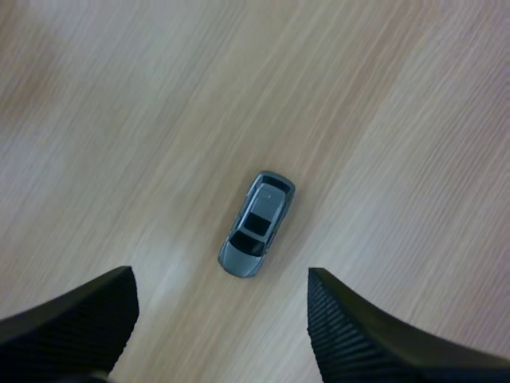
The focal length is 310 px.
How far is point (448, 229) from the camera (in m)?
0.217
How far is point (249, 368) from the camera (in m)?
0.215
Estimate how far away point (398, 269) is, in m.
0.216
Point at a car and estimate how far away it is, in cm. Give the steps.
Location: (269, 195)
Endpoints: (232, 274), (280, 175)
Span in pixels = sqrt((280 - 232)^2 + (274 - 175)^2) = 110 px
Real span: about 6.9 cm
Depth = focal length * real span / span in pixels = 310 * 6.9 / 110 = 19.4 cm
